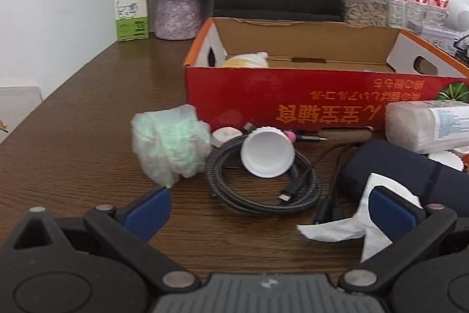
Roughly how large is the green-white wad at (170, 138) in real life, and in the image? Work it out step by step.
Physical span ~ 5.6 cm
Edges: (165, 109), (179, 181)
Span in pixels = sqrt((179 - 165)**2 + (181 - 109)**2) = 73 px
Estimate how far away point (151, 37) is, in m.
0.638
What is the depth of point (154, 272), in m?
0.060
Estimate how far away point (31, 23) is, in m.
0.664
